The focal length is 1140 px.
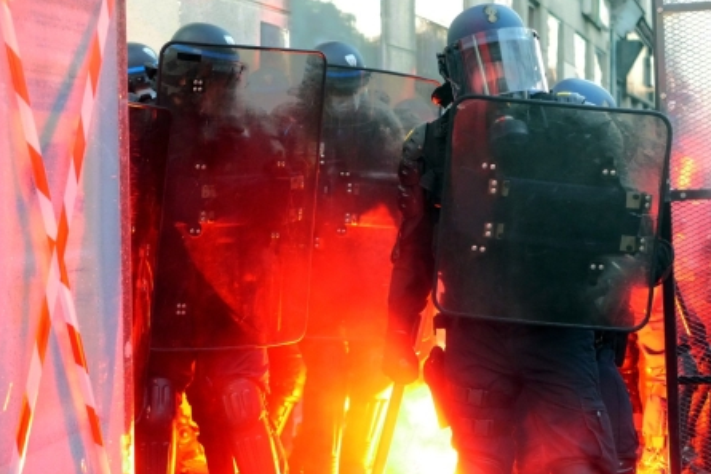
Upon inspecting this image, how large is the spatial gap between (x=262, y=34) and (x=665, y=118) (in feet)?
16.7

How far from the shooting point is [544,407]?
142 inches

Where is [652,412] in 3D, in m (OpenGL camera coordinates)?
(1.39, -0.82, -5.31)

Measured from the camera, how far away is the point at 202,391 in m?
4.27

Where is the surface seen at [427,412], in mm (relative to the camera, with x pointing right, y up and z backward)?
(381, -931, -6026)

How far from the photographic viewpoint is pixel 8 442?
7.04 feet

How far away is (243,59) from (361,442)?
6.73ft

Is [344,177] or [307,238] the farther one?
[344,177]

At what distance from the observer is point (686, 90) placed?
153 inches

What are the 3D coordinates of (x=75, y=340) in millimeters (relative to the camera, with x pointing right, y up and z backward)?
(-594, -220, -2410)

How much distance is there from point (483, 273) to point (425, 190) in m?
0.49

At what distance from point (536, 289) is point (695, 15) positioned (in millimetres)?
1140

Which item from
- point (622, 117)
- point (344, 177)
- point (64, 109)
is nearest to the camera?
point (64, 109)

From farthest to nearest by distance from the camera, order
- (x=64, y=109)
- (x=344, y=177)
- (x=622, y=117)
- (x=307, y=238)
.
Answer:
(x=344, y=177) > (x=307, y=238) > (x=622, y=117) > (x=64, y=109)

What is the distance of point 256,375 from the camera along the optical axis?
4.29 meters

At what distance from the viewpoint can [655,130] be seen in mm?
3577

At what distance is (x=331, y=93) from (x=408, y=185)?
111cm

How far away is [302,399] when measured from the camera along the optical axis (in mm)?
5264

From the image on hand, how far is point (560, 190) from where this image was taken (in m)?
3.58

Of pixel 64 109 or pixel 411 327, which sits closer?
pixel 64 109

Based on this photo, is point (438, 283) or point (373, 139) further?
point (373, 139)

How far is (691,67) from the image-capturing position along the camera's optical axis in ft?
12.8

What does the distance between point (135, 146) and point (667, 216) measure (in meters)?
1.84
